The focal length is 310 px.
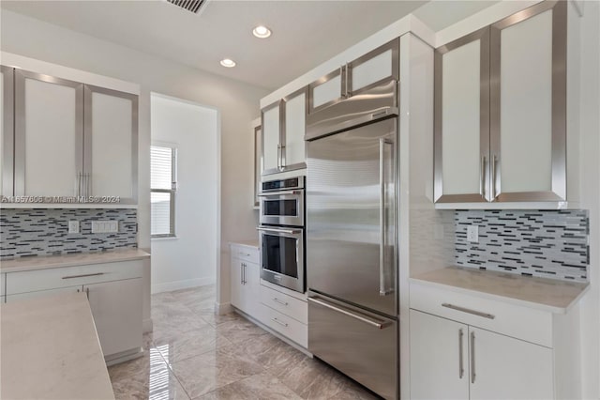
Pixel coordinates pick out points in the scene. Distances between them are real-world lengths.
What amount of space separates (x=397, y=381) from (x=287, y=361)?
100 centimetres

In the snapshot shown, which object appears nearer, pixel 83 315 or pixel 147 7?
pixel 83 315

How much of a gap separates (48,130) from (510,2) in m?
3.31

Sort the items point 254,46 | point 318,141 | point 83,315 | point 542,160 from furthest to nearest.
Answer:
point 254,46 > point 318,141 > point 542,160 > point 83,315

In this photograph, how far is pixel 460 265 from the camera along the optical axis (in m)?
2.21

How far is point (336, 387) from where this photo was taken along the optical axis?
2.18m

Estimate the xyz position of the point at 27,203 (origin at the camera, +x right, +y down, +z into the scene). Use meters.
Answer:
(-2.08, 0.03, 2.35)

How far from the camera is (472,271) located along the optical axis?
6.64 ft

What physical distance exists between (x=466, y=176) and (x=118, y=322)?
2.80 meters

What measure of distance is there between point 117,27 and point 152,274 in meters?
3.28

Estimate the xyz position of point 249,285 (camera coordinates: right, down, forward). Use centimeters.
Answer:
(-54, 93, 333)

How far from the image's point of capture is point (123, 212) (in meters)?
3.06

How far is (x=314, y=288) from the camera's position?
248 centimetres

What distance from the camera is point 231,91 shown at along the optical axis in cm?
389

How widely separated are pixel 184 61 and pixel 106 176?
1.58 meters

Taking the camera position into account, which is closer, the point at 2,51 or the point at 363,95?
the point at 363,95

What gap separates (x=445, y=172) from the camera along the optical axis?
1985mm

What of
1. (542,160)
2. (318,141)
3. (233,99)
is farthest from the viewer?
(233,99)

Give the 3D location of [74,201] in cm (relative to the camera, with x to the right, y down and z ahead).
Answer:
(-185, 1, 252)

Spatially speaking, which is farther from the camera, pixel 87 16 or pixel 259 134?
pixel 259 134

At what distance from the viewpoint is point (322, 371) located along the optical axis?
239 cm

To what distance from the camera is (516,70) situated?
1709mm

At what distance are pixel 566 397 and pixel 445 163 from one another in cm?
134
